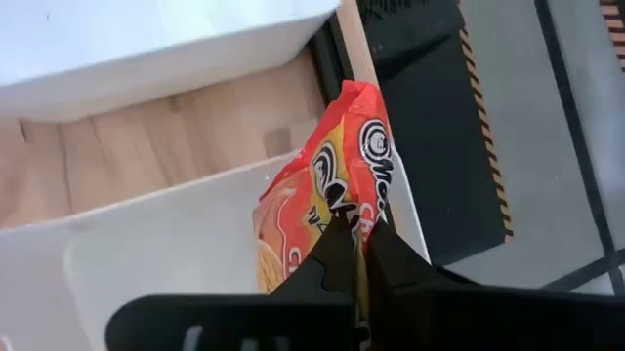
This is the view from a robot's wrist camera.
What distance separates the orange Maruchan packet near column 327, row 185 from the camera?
10.2 cm.
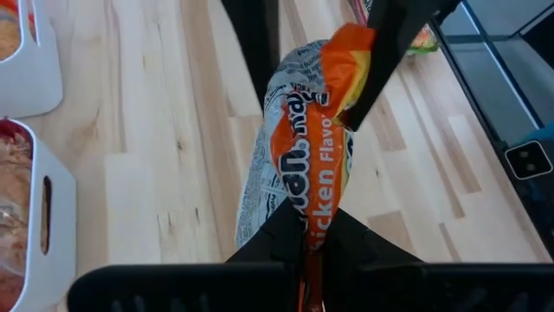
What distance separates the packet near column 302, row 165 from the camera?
8.1 cm.
